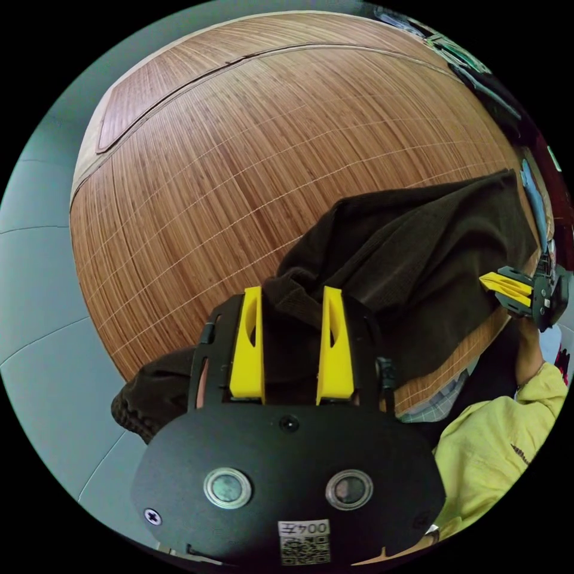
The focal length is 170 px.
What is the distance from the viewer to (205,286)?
22.0cm

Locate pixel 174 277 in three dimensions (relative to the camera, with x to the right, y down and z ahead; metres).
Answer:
(-0.173, -0.023, 0.217)

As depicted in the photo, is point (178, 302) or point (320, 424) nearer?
point (320, 424)

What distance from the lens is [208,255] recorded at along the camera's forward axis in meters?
0.212

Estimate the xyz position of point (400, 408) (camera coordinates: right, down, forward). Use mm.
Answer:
(231, 239, 257)

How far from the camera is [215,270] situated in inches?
8.51

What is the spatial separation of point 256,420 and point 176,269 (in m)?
0.243

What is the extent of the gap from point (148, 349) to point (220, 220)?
0.841ft

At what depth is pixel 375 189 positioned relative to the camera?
0.621 feet

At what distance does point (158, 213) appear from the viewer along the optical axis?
19.7 cm

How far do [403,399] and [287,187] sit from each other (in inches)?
16.58

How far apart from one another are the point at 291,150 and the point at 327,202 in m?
0.090

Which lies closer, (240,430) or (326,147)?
(240,430)

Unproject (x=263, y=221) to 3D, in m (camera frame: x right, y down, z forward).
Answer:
(-0.034, -0.092, 0.203)

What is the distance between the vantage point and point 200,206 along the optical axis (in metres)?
0.198

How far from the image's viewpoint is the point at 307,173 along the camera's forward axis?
0.188 m

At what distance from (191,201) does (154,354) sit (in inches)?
10.36

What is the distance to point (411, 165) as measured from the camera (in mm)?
177

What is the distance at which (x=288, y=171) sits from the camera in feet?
0.617

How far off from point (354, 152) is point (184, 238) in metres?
0.272

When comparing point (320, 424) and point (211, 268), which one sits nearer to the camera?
point (320, 424)

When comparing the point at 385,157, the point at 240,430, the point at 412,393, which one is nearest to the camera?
the point at 240,430

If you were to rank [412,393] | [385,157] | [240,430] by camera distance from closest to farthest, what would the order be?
[240,430]
[385,157]
[412,393]
